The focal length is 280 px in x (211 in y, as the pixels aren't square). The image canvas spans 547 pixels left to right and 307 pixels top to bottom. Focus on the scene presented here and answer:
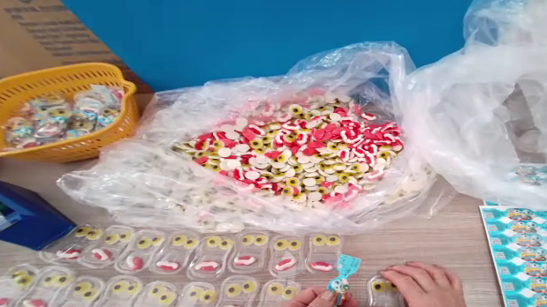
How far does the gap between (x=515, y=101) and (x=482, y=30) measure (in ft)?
0.563

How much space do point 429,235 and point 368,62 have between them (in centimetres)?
35.5

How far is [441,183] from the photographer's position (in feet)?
1.226

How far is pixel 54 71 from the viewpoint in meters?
0.680

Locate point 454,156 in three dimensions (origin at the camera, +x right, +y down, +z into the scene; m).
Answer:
(0.217, -0.001, 0.302)

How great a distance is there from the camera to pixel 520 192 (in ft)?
0.891

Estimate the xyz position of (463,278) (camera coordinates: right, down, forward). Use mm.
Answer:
(248, 222, 283)

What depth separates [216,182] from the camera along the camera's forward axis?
47.6cm

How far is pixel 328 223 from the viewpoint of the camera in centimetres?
35.1

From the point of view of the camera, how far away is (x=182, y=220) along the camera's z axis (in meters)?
0.465

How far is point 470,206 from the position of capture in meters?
0.348

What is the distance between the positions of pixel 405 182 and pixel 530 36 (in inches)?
12.12

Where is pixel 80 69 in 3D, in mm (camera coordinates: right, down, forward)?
(-308, -175, 667)

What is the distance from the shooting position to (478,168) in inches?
11.44

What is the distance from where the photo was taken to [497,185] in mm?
285
